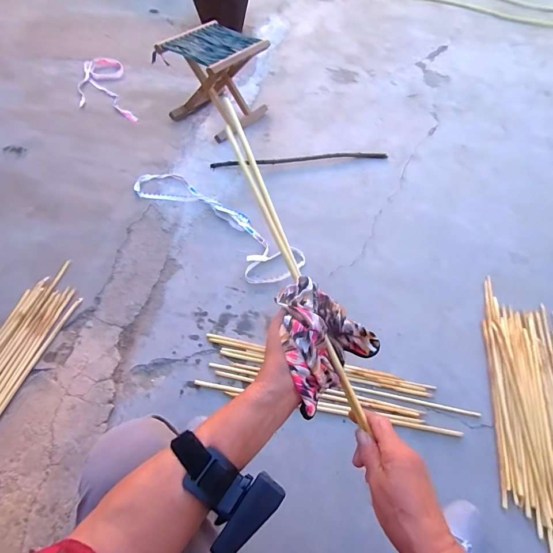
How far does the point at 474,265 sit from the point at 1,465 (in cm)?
122.5

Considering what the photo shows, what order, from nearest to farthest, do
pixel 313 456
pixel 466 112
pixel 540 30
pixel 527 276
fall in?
pixel 313 456, pixel 527 276, pixel 466 112, pixel 540 30

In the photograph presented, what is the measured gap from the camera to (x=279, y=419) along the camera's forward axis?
32.3cm

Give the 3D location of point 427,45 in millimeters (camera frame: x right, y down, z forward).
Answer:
(777, -1191, 1742)

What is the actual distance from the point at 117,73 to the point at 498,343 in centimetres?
176.2

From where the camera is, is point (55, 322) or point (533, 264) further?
point (533, 264)

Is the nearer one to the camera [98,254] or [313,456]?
[313,456]

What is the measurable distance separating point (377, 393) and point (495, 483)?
0.27 m

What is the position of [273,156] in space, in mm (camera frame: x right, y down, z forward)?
(-9, -424, 1198)

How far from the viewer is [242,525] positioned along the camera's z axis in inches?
11.37

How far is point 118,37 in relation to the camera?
172.4 cm

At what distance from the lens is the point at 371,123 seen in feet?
4.47

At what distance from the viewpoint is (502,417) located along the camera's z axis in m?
0.73

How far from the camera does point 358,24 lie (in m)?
1.91

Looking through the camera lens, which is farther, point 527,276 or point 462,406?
point 527,276

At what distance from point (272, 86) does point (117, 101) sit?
2.154 feet

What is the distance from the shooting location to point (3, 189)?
3.781 ft

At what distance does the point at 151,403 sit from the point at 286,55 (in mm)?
1706

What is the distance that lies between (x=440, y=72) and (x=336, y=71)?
502 mm

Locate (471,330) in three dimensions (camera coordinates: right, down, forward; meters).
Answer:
(0.500, 0.139, 0.865)

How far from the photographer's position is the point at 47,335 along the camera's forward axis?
829 mm

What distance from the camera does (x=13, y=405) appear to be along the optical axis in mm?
740

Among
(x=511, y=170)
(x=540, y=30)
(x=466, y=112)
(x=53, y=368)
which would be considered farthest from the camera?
(x=540, y=30)
